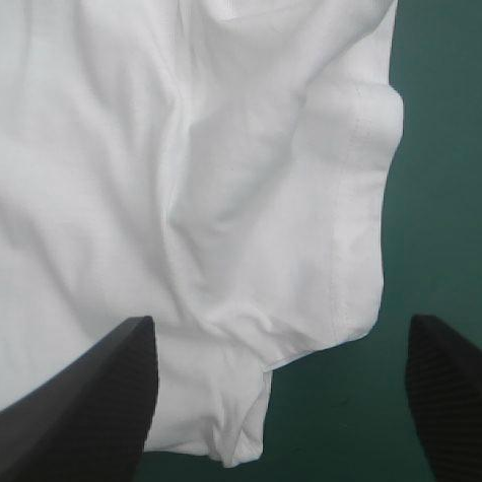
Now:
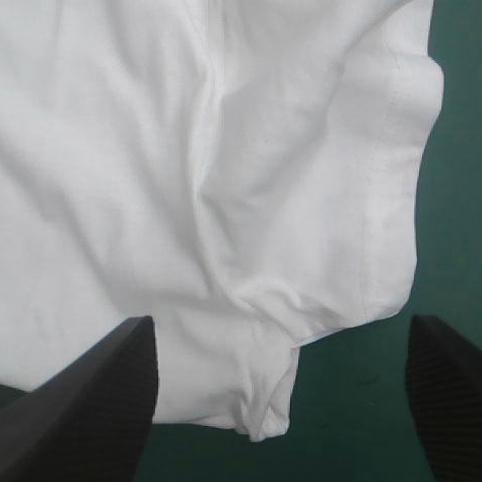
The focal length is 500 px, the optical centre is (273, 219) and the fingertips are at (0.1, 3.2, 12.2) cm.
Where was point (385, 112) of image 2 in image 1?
[349, 139]
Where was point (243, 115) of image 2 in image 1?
[210, 143]
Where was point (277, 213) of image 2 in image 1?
[246, 238]
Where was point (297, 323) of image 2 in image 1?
[269, 346]
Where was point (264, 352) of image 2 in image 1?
[236, 377]
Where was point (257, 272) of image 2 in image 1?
[227, 297]
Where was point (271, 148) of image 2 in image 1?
[237, 176]
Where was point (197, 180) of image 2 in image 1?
[166, 206]
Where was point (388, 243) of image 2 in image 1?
[355, 265]
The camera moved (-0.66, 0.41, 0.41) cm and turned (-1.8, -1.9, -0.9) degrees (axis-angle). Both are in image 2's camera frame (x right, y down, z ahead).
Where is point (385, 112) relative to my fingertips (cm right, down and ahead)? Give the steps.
Same point in image 1: (349, 139)
Lens distortion: small
Without the rotation = (349, 139) rotated by (1.8, 1.9, 0.9) degrees = (368, 124)
Disparity in x = 368 - 385 = -17 px
Pixels from centre = 368 - 273 = 95 px
Depth = (focal length · move right - pixels from centre · move ahead) / disparity = (500 · (-0.66) - 95 · 0.41) / (-17) = (-330 - 38.95) / (-17) = -368.95 / (-17) = 21.7 cm
Right of the camera = (x - centre x) · depth / focal length = (385 - 273) · 21.7 / 500 = 4.9 cm
Down from the camera = (y - centre y) · depth / focal length = (112 - 219) · 21.7 / 500 = -4.6 cm
Offset = (right, down, depth) - fingertips = (4.9, -4.6, 21.7) - (0.1, 3.2, 12.2) = (4.8, -7.8, 9.5) cm
If I closed now, would that point be between the fingertips? no
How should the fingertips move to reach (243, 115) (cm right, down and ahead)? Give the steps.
Same point in image 1: (210, 143)
Lens distortion: small
Without the rotation = (210, 143) rotated by (1.8, 1.9, 0.9) degrees = (228, 126)
Disparity in x = 228 - 243 = -15 px
Pixels from centre = 228 - 273 = -45 px
Depth = (focal length · move right - pixels from centre · move ahead) / disparity = (500 · (-0.66) - (-45) · 0.41) / (-15) = (-330 - (-18.45)) / (-15) = -311.55 / (-15) = 20.8 cm
Right of the camera = (x - centre x) · depth / focal length = (243 - 273) · 20.8 / 500 = -1.2 cm
Down from the camera = (y - centre y) · depth / focal length = (115 - 219) · 20.8 / 500 = -4.3 cm
Offset = (right, down, depth) - fingertips = (-1.2, -4.3, 20.8) - (0.1, 3.2, 12.2) = (-1.3, -7.5, 8.6) cm
If I closed now, would that point be between the fingertips? no
